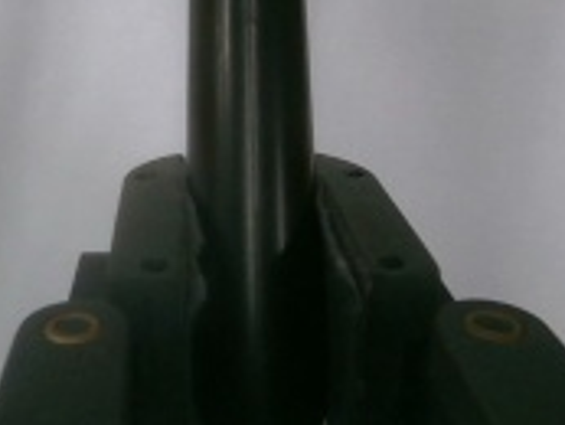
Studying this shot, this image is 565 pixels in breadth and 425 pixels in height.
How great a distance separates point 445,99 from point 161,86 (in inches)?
2.83

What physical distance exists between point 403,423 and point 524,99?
0.429 feet

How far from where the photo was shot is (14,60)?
15.7 cm

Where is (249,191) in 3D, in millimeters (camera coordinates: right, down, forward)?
(-5, -3, 93)

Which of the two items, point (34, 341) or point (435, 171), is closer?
point (34, 341)

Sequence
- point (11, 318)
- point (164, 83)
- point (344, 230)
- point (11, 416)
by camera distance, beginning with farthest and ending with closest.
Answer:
point (164, 83)
point (11, 318)
point (344, 230)
point (11, 416)

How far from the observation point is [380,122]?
178 millimetres

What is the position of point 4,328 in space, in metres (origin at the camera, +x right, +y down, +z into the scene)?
(-0.058, 0.024, 0.143)

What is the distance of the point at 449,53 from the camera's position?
0.619 feet

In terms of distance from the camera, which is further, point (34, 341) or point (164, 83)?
point (164, 83)

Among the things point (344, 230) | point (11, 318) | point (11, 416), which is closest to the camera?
point (11, 416)

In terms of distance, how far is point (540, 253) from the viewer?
0.18m

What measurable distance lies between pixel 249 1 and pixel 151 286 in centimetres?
4.4

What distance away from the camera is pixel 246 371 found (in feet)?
0.29

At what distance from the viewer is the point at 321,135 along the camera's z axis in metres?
0.17

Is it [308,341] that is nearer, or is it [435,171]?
[308,341]

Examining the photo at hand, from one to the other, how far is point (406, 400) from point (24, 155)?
106mm

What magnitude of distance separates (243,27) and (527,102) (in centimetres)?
11.6

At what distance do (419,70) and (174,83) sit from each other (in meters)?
0.06

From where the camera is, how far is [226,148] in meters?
0.09

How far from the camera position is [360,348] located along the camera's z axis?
78 millimetres

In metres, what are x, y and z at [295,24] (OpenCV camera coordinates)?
(0.002, -0.028, 0.104)

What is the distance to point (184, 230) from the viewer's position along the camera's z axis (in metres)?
0.09
